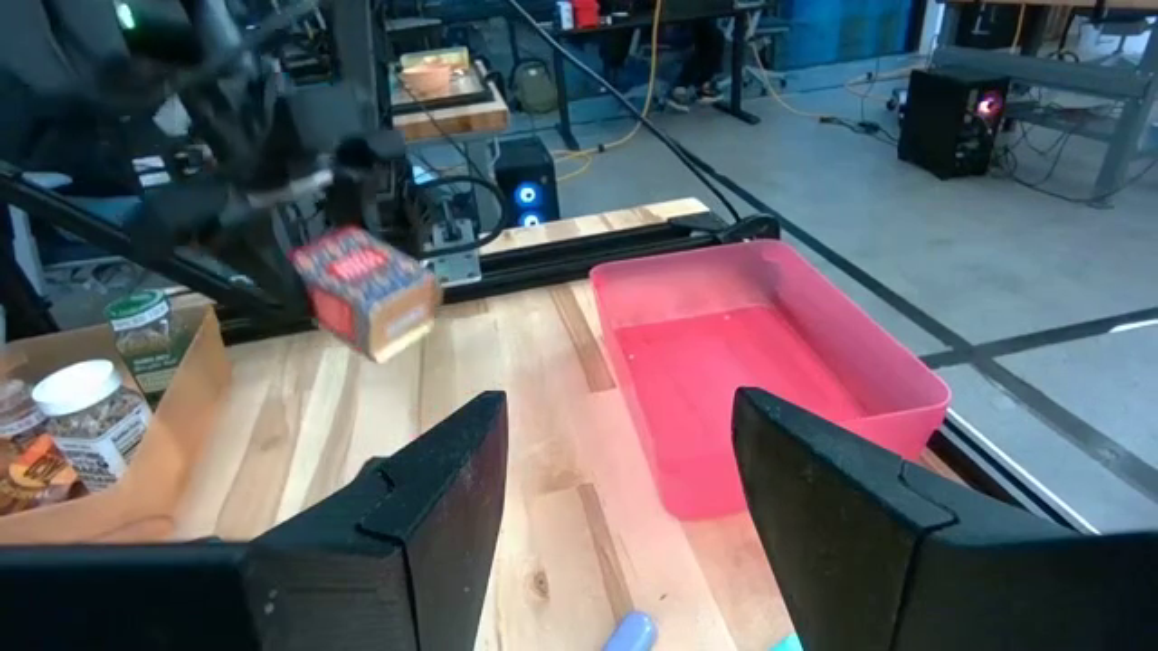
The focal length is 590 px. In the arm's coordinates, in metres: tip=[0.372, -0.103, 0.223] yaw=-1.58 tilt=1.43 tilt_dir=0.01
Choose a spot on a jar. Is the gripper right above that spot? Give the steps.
Jar: at (98, 413)
Going straight down, the gripper lands: below the picture
Gap right in the picture ≈ -0.350 m
Gap up in the picture ≈ 0.223 m
Picture right, in the arm's axes = (cos(yaw), sin(yaw)) = (cos(-1.58), sin(-1.58)) = (-0.009, -1.000)
Picture up, in the arm's axes = (-sin(yaw), cos(yaw)) = (1.000, -0.009)
Move = gap right × picture right + gap up × picture up = -0.350 × (-0.009, -1.000) + 0.223 × (1.000, -0.009) = (0.226, 0.348) m
New position = tip + move = (0.372, -0.103) + (0.226, 0.348) = (0.598, 0.245) m
Length of the move = √(0.226² + 0.348²) = 0.415 m
Lined up (within 0.02 m)? 0.415 ≥ 0.02, so no
